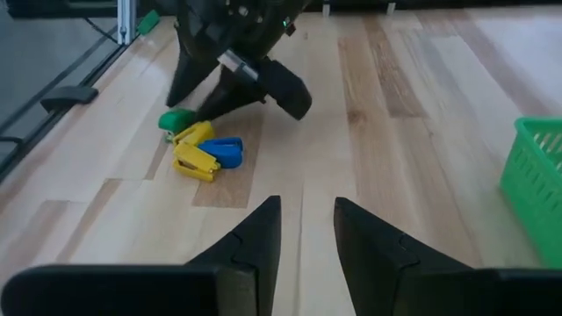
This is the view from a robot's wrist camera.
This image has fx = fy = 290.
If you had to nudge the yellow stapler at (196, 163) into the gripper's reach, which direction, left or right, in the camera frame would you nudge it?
right

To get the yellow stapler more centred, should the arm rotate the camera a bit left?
yes

